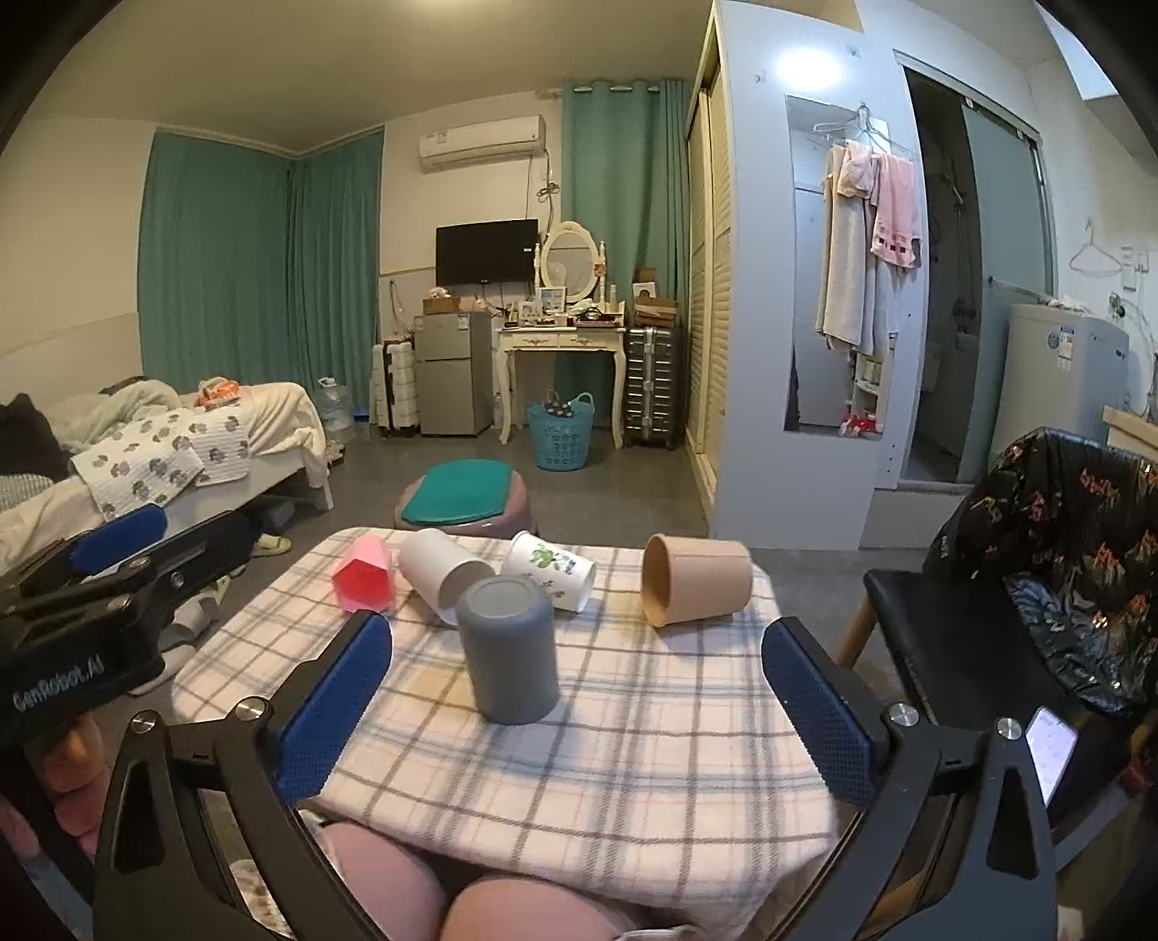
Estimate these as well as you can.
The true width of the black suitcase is thirty-one centimetres.
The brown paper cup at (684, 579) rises eight centimetres from the tabletop.
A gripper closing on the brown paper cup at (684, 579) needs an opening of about eight centimetres.
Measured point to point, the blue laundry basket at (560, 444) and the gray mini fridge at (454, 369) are one hundred centimetres apart.
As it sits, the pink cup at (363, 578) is seven centimetres tall.
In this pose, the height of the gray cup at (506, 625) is ten centimetres.
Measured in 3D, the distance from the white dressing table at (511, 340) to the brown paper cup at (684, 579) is two hundred forty centimetres.
